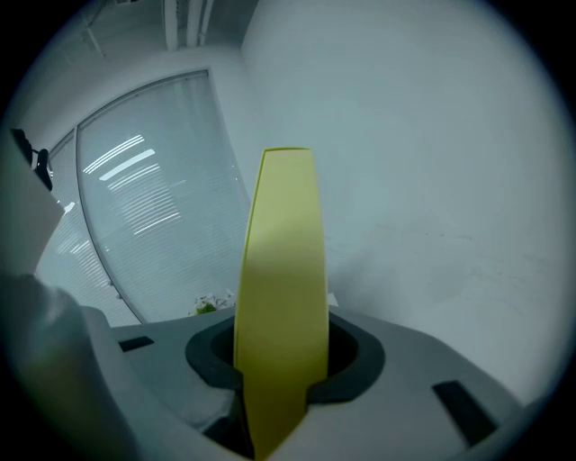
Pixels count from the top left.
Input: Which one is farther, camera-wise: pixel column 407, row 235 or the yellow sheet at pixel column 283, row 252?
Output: pixel column 407, row 235
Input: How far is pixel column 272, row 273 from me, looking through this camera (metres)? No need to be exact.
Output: 0.07
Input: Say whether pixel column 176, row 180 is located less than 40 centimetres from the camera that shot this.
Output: Nope
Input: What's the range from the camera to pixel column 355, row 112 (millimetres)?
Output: 331
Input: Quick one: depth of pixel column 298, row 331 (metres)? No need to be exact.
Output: 0.06
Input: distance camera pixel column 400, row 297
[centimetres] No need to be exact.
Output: 43
